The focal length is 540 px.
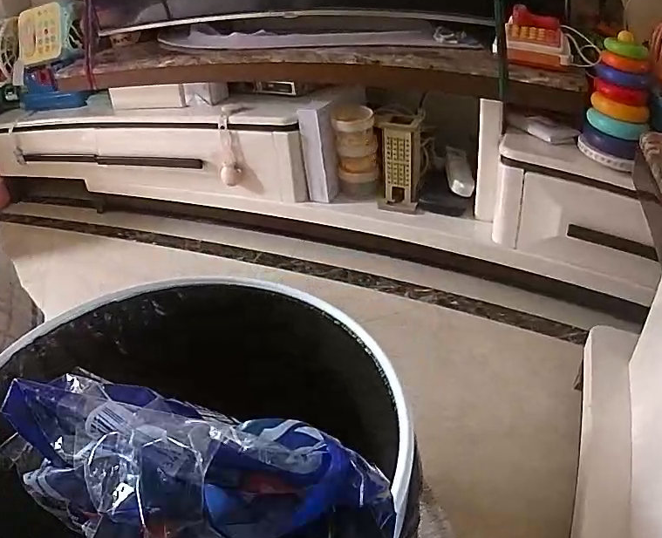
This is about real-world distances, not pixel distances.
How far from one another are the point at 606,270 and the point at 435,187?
1.373ft

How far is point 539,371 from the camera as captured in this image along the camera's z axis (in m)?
0.896

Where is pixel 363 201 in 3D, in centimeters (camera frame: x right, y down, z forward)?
(7.3, -14.8, 117.8)

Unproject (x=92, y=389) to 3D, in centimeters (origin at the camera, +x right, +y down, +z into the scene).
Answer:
(-6.2, 3.0, 12.8)

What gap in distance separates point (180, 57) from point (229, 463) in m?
1.237

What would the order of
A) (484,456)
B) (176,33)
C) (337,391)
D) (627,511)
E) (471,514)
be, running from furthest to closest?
1. (176,33)
2. (484,456)
3. (471,514)
4. (627,511)
5. (337,391)

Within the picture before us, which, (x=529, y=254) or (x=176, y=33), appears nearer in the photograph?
(x=529, y=254)

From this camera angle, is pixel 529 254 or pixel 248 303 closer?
pixel 248 303

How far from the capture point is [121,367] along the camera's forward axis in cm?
26.3

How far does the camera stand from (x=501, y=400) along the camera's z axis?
848 mm

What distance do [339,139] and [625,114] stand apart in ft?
1.907

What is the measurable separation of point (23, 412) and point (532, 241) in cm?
99.2

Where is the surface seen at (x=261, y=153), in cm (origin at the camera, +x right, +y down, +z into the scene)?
(-14.4, -25.5, 114.7)

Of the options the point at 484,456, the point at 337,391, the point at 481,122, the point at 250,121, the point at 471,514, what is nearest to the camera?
the point at 337,391

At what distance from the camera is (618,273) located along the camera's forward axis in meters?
0.923

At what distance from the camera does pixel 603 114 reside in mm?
841

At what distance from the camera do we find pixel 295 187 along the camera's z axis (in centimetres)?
116.9

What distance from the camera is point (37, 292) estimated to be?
1174 millimetres

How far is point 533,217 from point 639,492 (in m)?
0.555

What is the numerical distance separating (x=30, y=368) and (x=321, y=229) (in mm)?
1001

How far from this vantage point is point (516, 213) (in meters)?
0.974

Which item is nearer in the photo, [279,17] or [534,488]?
[534,488]

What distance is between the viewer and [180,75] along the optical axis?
3.746 feet
